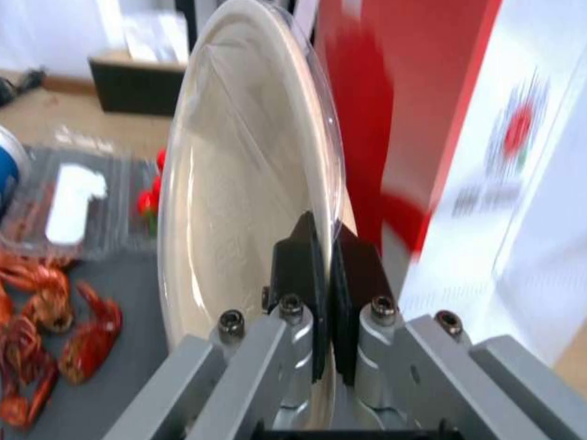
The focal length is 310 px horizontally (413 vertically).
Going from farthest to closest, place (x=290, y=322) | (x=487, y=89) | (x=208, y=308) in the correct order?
1. (x=208, y=308)
2. (x=487, y=89)
3. (x=290, y=322)

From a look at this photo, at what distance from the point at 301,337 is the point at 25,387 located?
9.37 inches

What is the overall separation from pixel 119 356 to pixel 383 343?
0.737 ft

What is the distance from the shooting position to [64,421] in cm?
20.7

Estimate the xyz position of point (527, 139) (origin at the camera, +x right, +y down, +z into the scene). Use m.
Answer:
(0.134, -0.034, 0.172)

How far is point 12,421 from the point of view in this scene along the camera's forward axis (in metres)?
0.198

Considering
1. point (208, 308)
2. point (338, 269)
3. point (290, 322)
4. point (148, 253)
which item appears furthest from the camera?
point (148, 253)

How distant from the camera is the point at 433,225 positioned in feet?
0.678

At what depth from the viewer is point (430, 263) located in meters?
0.216

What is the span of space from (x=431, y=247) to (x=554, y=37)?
0.356 feet

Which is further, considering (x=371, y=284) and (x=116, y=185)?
(x=116, y=185)

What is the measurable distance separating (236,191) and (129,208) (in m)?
0.172

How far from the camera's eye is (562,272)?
0.855ft

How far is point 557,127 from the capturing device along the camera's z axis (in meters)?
0.175

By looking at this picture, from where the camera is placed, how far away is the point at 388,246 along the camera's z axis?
25.9cm

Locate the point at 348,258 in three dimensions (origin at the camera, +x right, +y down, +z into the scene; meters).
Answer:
(0.019, 0.010, 0.108)

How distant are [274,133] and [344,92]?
16.3 centimetres

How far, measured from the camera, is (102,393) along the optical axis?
8.55 inches

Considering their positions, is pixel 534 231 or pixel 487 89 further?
pixel 534 231

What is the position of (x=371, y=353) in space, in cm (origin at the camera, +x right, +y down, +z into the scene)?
(2.2, 2.9, 8.7)

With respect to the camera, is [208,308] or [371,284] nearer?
[371,284]

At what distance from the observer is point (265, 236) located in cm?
18.2

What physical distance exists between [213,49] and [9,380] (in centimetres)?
22.1
